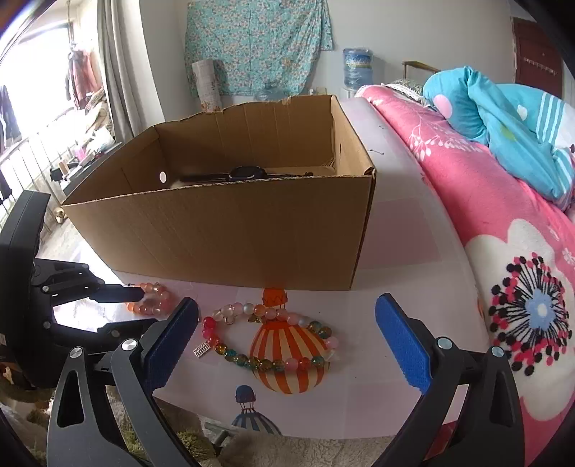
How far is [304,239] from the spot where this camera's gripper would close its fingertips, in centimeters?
3.9

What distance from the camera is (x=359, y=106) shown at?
20.46 inches

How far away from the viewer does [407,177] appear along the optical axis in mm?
271

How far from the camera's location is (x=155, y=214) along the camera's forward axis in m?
0.139

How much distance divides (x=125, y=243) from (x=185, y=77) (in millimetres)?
2139

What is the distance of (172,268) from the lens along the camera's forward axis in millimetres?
191

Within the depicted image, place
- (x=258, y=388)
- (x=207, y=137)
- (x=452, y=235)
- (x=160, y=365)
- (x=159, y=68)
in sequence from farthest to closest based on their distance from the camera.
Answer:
(x=159, y=68) > (x=207, y=137) > (x=452, y=235) > (x=258, y=388) > (x=160, y=365)

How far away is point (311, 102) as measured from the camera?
0.265 metres

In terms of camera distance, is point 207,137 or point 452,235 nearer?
point 452,235

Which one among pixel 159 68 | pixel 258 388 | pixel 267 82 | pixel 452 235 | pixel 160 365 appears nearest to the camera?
pixel 160 365

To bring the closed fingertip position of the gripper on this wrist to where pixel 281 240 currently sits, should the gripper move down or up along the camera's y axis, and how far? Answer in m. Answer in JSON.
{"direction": "up", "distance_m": 0.035}

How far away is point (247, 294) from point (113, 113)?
1.941 meters

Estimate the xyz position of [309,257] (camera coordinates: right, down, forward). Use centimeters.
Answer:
(1.7, 1.3, 15.2)

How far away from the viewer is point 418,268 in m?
0.181

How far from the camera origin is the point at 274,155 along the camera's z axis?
33.3 centimetres

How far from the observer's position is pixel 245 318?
173 mm

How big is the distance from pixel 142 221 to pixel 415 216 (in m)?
0.273

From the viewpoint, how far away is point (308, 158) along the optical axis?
332mm

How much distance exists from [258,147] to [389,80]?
200.9cm

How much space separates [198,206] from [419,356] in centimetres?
13.8

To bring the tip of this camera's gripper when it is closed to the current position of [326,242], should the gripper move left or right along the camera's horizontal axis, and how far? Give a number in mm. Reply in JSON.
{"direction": "right", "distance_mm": 25}

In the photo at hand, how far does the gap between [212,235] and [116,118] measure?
6.306 feet

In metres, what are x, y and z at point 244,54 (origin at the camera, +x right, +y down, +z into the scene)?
(-0.358, -1.629, 1.438)

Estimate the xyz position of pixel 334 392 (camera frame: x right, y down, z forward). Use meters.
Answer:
(0.034, 0.107, 0.124)

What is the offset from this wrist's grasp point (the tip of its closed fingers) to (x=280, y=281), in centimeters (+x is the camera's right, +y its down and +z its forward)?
(-0.5, -0.1, 5.1)

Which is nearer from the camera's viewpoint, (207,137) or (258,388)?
(258,388)

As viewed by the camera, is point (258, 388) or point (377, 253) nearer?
point (258, 388)
